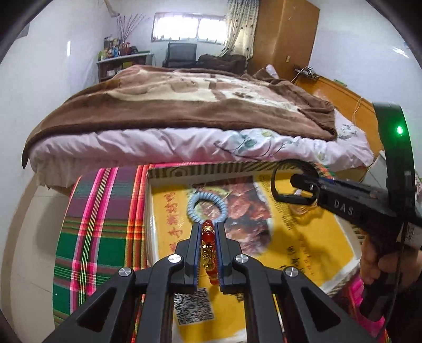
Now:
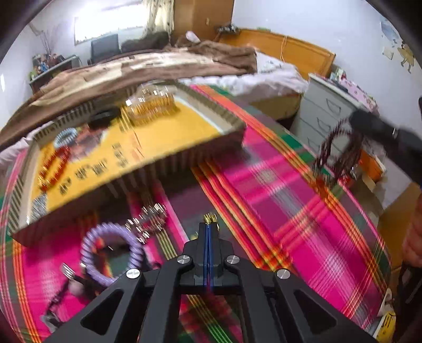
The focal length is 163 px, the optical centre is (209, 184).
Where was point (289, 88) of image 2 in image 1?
[361, 161]
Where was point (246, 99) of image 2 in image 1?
[331, 169]
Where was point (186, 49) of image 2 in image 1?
[267, 85]
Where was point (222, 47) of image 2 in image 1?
[303, 94]
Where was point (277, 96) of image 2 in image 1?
[351, 167]
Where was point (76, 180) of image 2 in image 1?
hidden
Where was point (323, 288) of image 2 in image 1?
out of view
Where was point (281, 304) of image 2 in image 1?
on the gripper
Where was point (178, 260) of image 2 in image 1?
on the gripper
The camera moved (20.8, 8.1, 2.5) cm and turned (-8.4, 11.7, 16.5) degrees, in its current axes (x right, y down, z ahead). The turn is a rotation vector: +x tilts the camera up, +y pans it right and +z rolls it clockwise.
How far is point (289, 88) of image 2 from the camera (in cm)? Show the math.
Same point in image 1: (361, 161)
Lens distortion: too large to triangulate
Estimated depth ≈ 72.3 cm
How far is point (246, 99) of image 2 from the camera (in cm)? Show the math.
Same point in image 1: (331, 169)
Lens distortion: too large to triangulate
Estimated depth ≈ 63.7 cm
